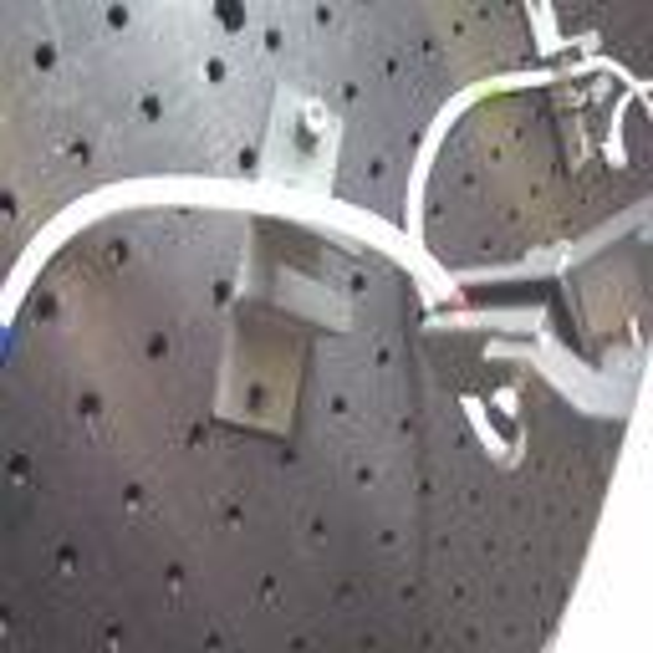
Point to any fixture. Answer unknown if you can't see it.
(272, 288)

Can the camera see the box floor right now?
No

